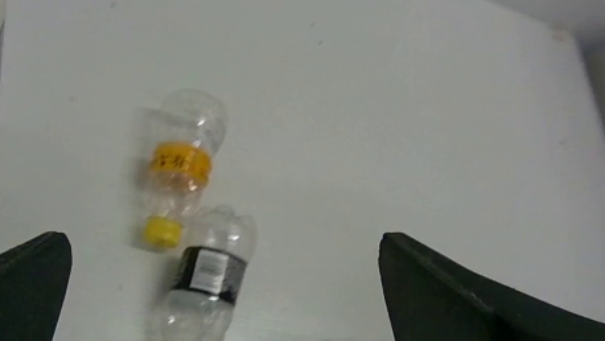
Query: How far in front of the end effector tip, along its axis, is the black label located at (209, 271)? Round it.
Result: 13 centimetres
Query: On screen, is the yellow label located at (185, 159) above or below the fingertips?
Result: above
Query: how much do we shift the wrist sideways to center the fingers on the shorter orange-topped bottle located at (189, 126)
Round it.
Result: 4 centimetres to the left
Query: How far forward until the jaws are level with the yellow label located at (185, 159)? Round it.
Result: 23 centimetres
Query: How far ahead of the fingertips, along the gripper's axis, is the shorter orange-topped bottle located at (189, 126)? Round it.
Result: 25 centimetres
